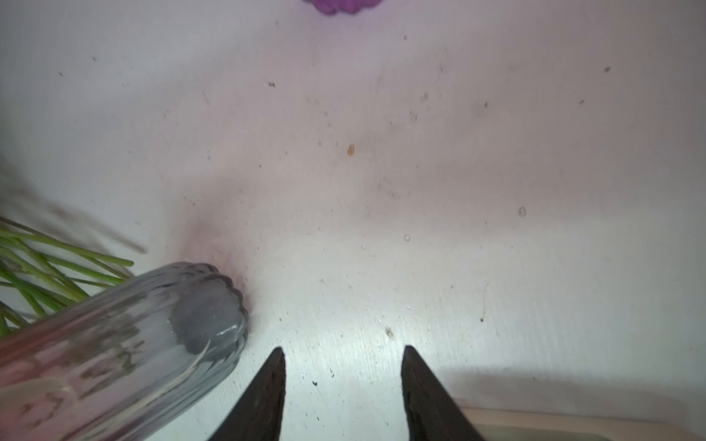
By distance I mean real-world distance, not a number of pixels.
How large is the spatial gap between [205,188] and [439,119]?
0.670 feet

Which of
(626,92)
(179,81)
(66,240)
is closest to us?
(626,92)

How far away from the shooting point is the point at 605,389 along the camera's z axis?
0.521 feet

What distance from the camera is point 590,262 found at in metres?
0.159

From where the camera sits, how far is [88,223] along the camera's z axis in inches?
10.31

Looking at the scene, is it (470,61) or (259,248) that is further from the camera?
(259,248)

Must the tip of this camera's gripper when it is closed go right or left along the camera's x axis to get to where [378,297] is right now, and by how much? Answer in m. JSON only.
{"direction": "right", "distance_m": 0.032}

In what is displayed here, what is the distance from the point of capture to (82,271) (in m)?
0.260

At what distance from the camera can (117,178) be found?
0.822 ft

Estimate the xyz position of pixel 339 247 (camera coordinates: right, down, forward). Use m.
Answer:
(0.000, 0.021, 0.198)

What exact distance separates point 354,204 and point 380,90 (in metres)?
0.083

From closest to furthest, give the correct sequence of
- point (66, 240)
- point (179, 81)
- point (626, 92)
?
point (626, 92)
point (179, 81)
point (66, 240)

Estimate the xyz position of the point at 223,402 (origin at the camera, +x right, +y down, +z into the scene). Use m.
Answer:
(-0.106, 0.159, 0.230)

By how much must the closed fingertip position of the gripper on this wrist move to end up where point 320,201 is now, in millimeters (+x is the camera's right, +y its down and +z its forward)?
(-14, -64, 107)

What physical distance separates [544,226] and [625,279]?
0.053 m

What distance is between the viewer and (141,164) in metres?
0.242

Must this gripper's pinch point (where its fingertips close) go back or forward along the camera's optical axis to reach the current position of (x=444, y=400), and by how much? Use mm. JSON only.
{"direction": "back", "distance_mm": 28}

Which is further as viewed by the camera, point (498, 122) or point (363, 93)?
point (363, 93)

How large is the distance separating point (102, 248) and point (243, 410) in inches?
11.59

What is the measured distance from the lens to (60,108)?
0.873ft

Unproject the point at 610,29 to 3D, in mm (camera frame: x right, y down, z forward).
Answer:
(168, -110, 153)

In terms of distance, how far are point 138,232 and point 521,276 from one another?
13.16 inches

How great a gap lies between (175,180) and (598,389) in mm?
358

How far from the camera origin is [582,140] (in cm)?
15.8

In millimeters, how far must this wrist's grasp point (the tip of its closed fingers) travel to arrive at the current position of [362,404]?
138

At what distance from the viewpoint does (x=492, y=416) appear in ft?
0.560
